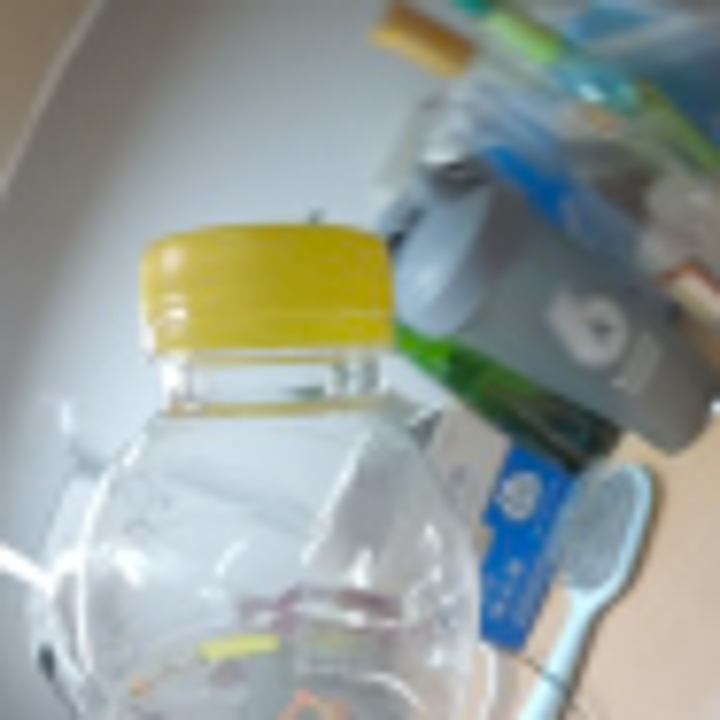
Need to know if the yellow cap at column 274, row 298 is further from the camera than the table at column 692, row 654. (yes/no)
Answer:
no
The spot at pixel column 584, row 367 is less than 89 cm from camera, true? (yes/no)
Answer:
yes
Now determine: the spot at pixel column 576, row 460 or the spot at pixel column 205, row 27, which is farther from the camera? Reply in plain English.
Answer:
The spot at pixel column 205, row 27 is deeper.
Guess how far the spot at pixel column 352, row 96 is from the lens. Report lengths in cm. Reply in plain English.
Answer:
Roughly 59.3 cm.
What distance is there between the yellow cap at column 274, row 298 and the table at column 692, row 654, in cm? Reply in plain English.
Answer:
About 33.5 cm, straight-line.
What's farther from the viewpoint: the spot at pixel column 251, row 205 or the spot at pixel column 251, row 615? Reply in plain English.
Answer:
The spot at pixel column 251, row 205 is farther.
